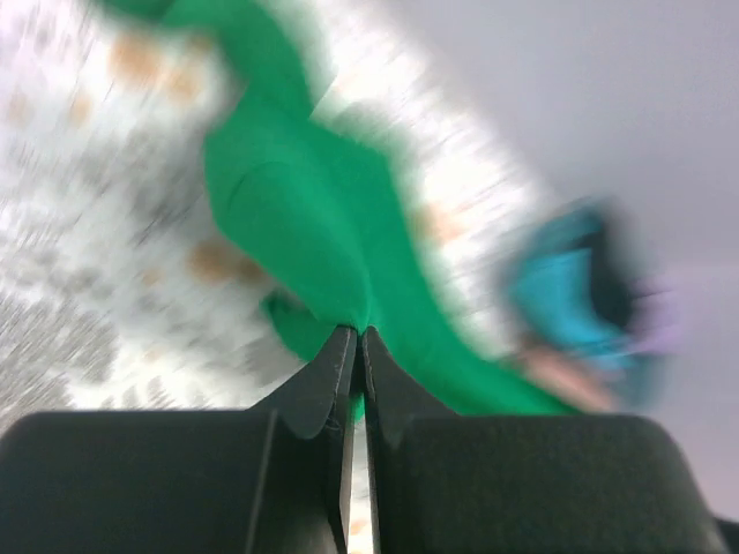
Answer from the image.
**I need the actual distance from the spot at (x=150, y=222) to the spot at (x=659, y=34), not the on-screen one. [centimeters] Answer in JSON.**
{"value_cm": 55.1}

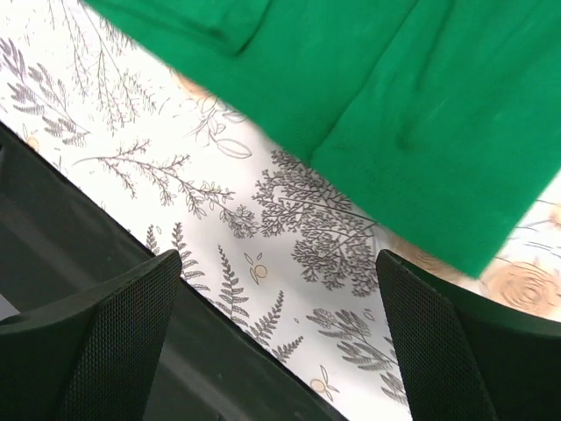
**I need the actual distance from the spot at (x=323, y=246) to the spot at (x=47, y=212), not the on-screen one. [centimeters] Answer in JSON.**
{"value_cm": 19.3}

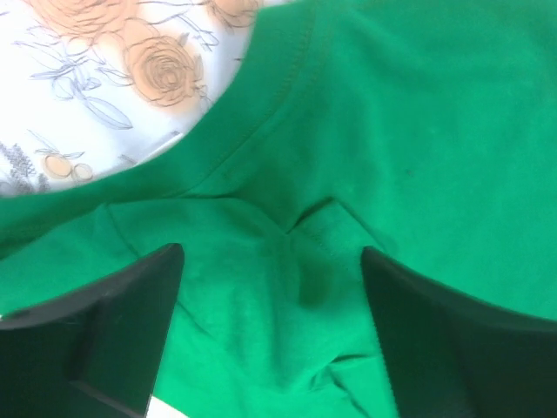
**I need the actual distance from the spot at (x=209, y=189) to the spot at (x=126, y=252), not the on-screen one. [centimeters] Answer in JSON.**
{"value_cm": 4.7}

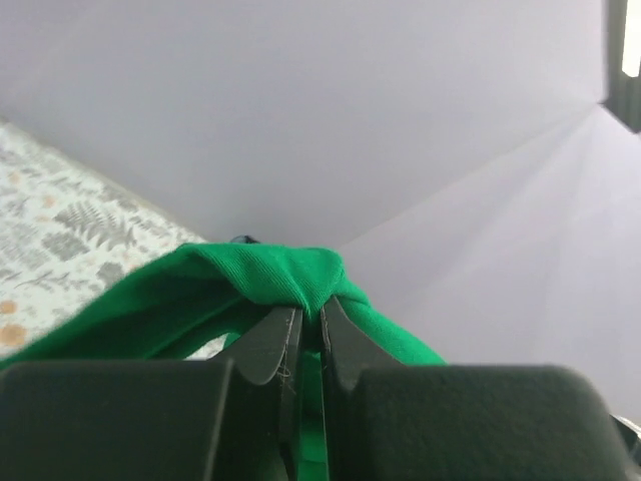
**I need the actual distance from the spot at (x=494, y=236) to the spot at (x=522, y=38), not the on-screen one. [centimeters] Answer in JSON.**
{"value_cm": 43.5}

